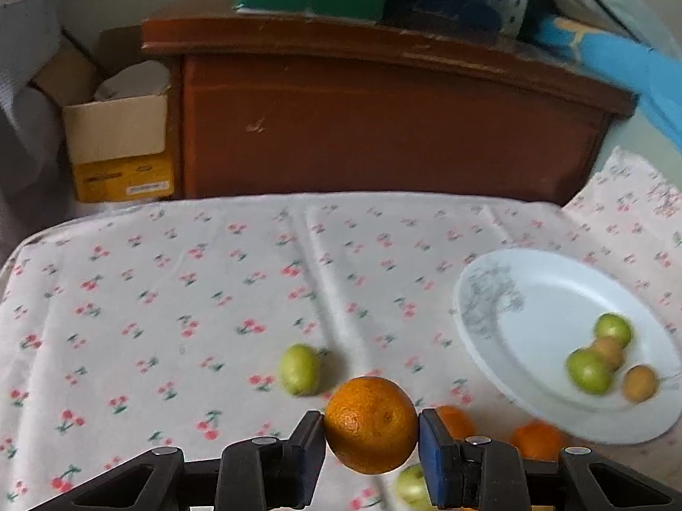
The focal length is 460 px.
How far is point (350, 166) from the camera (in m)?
0.42
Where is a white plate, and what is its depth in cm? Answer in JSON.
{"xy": [528, 280], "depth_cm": 38.4}
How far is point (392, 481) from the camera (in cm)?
23.2
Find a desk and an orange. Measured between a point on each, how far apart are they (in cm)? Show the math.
Desk: pixel (160, 305), depth ≈ 29.3 cm
Orange: pixel (372, 424), depth ≈ 14.3 cm
Gap in the image plane ≈ 15.3 cm
Depth gap = 29.3 − 14.3 = 15.0 cm
Straight-line distance = √(gap in the image plane² + depth gap²) = √(15.3² + 15.0²) = 21.4 cm
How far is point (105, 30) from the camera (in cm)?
54.9
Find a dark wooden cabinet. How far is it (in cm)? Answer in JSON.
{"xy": [375, 133], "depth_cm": 40.0}
